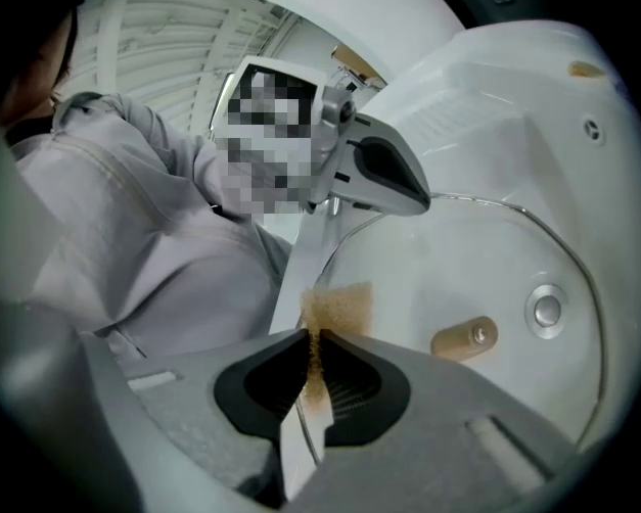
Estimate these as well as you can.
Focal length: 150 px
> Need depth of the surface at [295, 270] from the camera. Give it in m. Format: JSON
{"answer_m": 0.195}
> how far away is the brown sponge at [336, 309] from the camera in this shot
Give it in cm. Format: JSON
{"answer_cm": 12.2}
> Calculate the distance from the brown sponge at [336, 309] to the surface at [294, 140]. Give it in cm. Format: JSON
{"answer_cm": 12.3}
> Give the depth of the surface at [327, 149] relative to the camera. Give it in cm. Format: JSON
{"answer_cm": 9.7}
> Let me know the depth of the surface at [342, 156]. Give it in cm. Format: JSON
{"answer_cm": 11.4}
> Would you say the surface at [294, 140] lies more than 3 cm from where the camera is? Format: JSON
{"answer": true}
